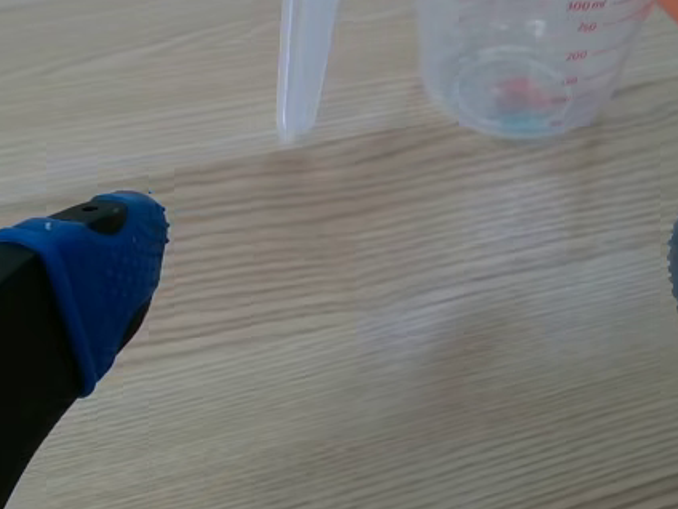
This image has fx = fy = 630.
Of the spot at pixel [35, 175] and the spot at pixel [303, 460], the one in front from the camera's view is the spot at pixel [303, 460].
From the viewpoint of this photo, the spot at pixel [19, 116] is 26.8 cm away.
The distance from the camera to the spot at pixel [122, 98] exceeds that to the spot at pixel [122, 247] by 17.4 cm.
